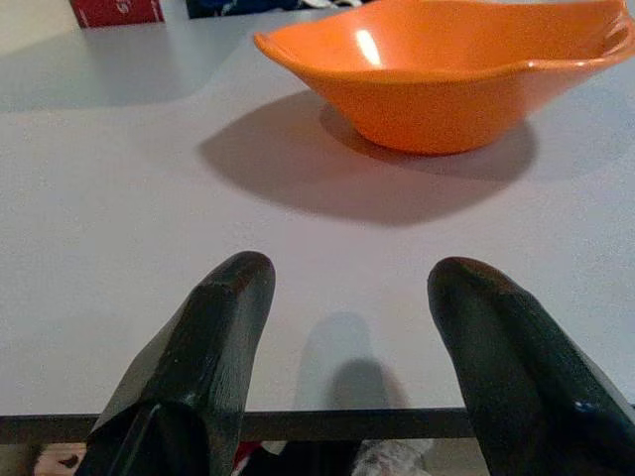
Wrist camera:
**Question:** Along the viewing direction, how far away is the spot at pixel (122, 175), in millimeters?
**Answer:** 219

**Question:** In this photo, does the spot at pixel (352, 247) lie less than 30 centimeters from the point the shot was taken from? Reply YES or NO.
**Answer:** YES

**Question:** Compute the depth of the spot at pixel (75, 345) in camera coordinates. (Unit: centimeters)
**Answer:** 13.0

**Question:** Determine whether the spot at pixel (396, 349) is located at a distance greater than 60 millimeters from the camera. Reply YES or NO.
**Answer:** YES

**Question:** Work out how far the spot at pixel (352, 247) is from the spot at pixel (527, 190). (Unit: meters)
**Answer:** 0.087

